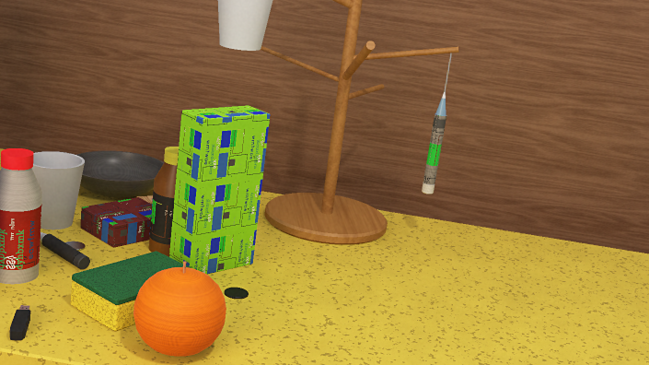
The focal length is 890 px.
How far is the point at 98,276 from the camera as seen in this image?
839 mm

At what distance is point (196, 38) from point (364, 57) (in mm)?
432

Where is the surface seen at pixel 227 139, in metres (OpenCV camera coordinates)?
(-0.100, -0.044, 0.919)

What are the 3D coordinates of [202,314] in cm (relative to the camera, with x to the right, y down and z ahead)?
(-10.2, 11.1, 75.2)

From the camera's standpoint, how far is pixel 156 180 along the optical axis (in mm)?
974

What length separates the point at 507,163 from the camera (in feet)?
4.406

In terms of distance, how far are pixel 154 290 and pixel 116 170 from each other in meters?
0.493

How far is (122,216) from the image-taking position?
1.014m

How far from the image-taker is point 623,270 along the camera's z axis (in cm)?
113.8

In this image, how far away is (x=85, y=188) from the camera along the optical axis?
3.724 ft

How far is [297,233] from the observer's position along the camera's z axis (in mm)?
1092

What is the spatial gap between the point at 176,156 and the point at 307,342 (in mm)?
260

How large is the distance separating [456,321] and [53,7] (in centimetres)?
81.0

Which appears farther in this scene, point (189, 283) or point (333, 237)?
point (333, 237)

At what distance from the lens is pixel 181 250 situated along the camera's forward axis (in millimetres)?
942
